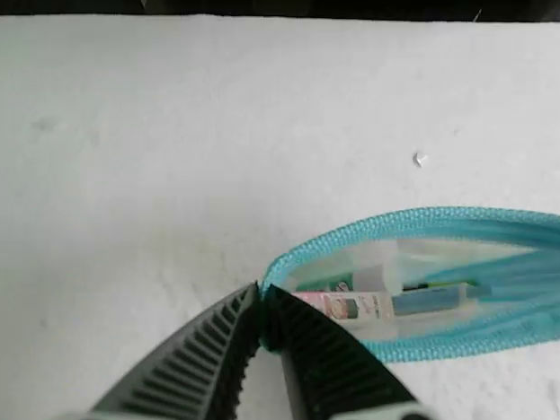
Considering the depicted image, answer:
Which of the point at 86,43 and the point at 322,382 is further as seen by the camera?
the point at 86,43

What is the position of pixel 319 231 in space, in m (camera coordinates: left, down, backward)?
(-0.031, 0.017, -0.324)

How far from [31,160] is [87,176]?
0.159ft

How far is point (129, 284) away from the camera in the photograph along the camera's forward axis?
0.309 m

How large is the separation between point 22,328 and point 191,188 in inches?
6.29

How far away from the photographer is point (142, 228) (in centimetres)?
31.9

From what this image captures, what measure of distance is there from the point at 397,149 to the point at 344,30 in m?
0.118

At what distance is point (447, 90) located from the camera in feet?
1.161

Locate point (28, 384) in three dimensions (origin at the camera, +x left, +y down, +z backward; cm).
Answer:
(17.9, 12.4, -28.9)

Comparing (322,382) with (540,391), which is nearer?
(322,382)

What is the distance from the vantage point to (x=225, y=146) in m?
0.336

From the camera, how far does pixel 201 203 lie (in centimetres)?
32.5

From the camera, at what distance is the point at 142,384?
86 millimetres

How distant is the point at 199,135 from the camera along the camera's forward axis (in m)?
0.338

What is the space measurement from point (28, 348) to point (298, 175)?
239mm

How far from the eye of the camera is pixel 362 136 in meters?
0.342
